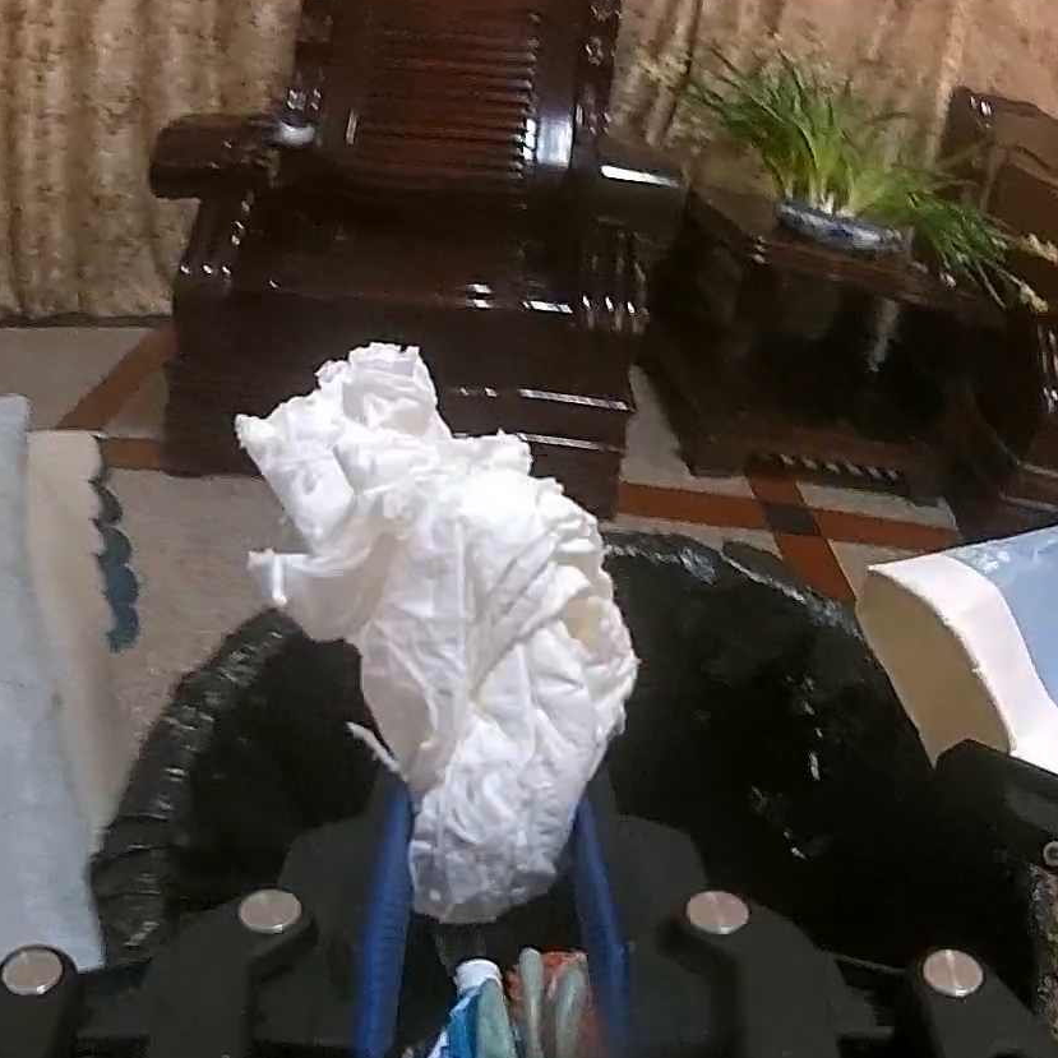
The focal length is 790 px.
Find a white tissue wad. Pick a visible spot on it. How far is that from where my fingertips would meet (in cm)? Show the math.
Where the fingertips would meet: pixel (491, 781), depth ≈ 13.1 cm
White tissue wad: pixel (461, 572), depth ≈ 11.2 cm
Forward = object depth - fingertip depth = 11.2 - 13.1 = -1.9 cm
Right of the fingertips ≈ -0.4 cm
Down from the fingertips ≈ -3.5 cm
Distance = √(forward² + right² + down²) = √((-1.9)² + (-0.4)² + (-3.5)²) = 4.0 cm
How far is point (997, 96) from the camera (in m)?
1.500
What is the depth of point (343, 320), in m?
1.187
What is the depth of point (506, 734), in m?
0.108
